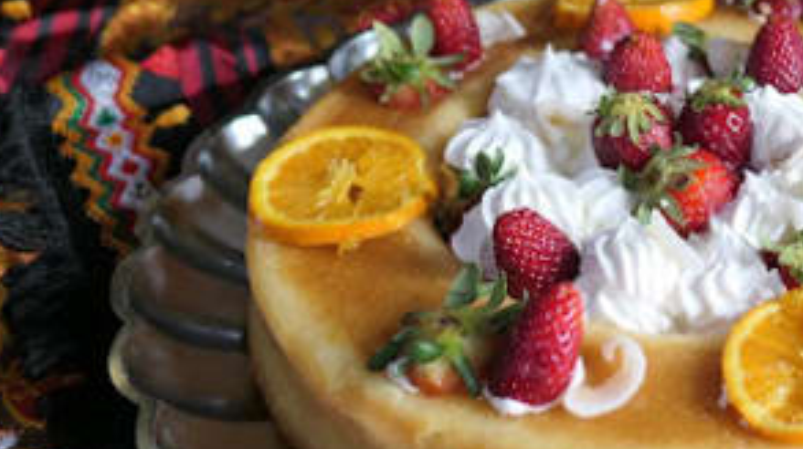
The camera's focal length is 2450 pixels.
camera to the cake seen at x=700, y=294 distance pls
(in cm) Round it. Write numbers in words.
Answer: Seventy-five centimetres
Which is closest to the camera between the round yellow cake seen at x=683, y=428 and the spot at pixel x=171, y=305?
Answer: The round yellow cake seen at x=683, y=428
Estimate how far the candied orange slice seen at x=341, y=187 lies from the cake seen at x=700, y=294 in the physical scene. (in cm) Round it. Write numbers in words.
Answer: Thirteen centimetres
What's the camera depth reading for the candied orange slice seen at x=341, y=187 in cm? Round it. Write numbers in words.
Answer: Eighty centimetres
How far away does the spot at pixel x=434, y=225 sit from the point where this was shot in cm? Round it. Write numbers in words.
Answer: Eighty-one centimetres
